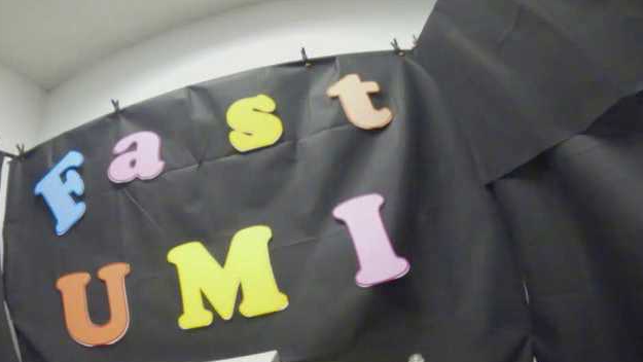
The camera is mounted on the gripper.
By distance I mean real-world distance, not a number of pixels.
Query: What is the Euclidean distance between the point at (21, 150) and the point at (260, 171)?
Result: 105.7 centimeters
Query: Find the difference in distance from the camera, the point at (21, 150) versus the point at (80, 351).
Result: 21.7 centimeters
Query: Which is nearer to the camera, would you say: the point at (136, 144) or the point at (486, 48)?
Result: the point at (486, 48)
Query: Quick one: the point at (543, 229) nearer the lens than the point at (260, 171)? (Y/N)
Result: Y
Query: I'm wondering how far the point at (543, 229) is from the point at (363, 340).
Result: 59.1 centimeters
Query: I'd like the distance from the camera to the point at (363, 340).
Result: 76.2 centimeters
